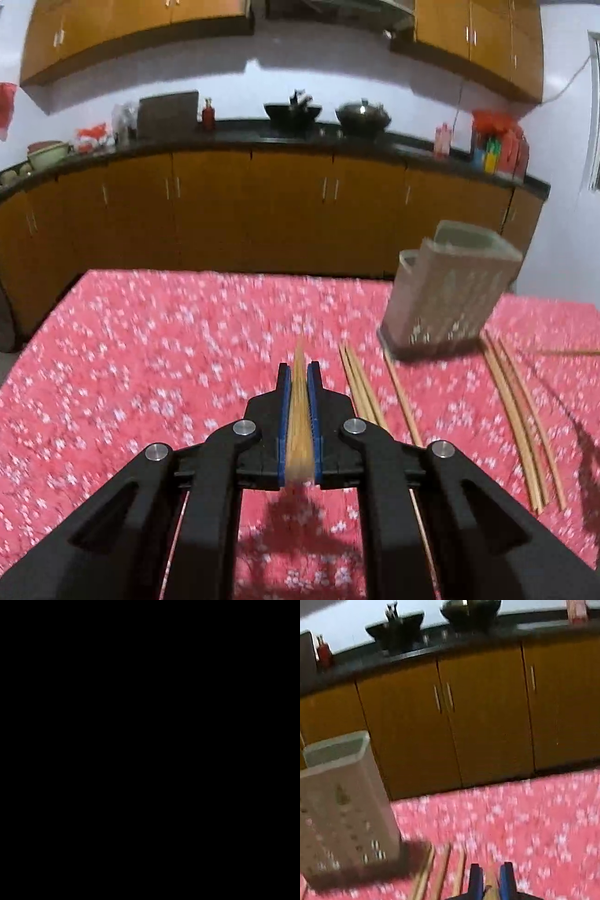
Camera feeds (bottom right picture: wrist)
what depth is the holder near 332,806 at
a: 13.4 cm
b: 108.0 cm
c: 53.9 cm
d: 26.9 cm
d
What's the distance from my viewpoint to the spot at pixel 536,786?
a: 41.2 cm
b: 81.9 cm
a
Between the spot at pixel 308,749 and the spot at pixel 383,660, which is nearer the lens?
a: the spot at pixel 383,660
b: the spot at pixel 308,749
b
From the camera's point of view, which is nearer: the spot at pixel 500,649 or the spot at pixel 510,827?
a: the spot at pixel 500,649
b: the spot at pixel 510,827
b
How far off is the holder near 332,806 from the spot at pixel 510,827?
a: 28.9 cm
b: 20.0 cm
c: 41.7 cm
b
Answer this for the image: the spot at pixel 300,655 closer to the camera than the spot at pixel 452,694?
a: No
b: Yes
a
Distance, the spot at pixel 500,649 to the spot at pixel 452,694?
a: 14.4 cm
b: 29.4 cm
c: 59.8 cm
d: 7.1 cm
b
